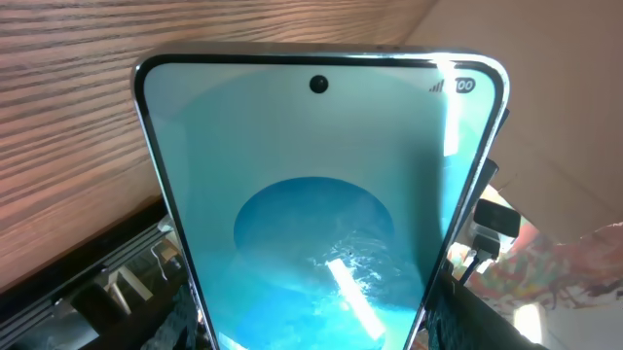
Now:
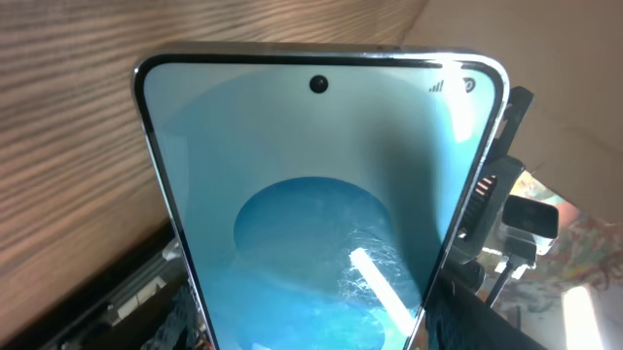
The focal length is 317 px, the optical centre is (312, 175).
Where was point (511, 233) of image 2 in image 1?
[480, 231]
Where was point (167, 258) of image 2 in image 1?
[162, 229]
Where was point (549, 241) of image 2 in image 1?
[511, 240]
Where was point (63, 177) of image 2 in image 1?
[97, 130]
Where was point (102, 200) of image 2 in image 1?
[120, 161]
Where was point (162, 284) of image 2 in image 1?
[155, 254]
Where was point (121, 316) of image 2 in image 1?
[112, 281]
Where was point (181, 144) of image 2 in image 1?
moved
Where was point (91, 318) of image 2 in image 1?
[85, 279]
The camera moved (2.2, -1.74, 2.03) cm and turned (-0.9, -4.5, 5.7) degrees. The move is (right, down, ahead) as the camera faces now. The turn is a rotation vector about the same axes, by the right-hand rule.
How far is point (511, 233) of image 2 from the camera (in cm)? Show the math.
Match in image 1: (480, 231)
Lens distortion: small
With the camera's turn undone = (480, 231) rotated by (0.9, 4.5, -5.7) degrees = (518, 209)
Parallax in y = 209 - 233 = -24 px
Pixels from centre = 209 - 175 = 34 px
Depth = (focal length * move down - pixels from centre * move ahead) / parallax = (317 * (-1.74) - 34 * 2.03) / (-24) = (-551.58 - 69.02) / (-24) = -620.6 / (-24) = 25.9 cm
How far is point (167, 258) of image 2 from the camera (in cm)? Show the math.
Match in image 1: (162, 229)
Lens distortion: small
With the camera's turn undone = (162, 229) rotated by (0.9, 4.5, -5.7) degrees = (197, 235)
Parallax in x = 197 - 167 = 30 px
Pixels from centre = 197 - 312 = -115 px
Depth = (focal length * move right - pixels from centre * move ahead) / parallax = (317 * 2.2 - (-115) * 2.03) / 30 = (697.4 - (-233.45)) / 30 = 930.85 / 30 = 31.0 cm
